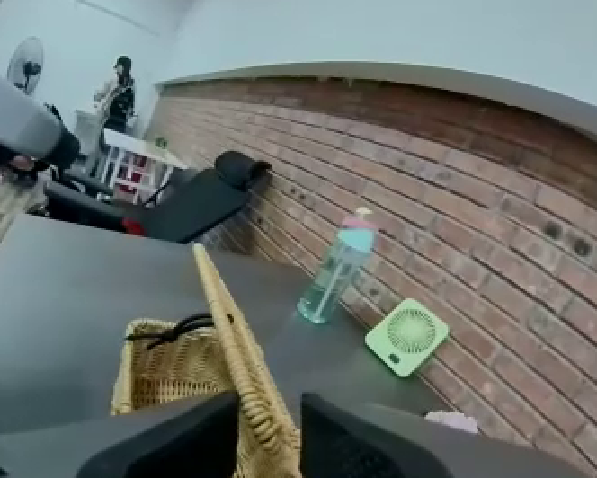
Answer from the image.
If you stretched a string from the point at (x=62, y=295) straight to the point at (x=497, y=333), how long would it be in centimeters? 82 centimeters
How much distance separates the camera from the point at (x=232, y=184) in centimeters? 112 centimeters
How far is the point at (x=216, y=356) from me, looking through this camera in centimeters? 26 centimeters
